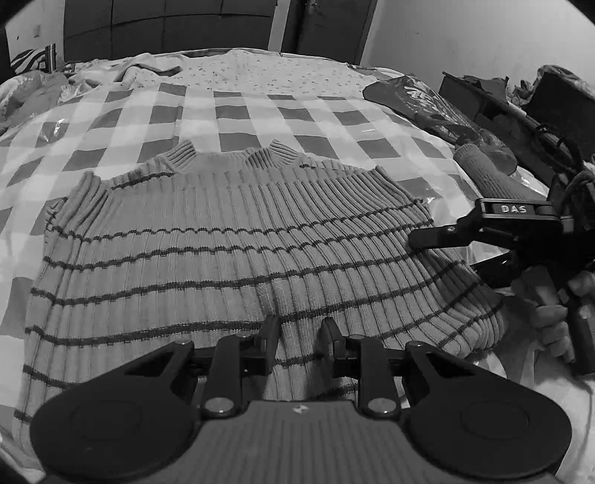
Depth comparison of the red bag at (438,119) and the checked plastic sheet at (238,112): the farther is the red bag.
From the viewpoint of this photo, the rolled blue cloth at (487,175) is 38.9 centimetres away.
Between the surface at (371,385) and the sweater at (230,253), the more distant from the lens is the sweater at (230,253).
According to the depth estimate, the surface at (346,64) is 107.8 centimetres from the camera.
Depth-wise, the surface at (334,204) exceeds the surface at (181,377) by 17.8 centimetres.
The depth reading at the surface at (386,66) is 226.6 centimetres.
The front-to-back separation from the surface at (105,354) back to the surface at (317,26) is 182.9 centimetres.
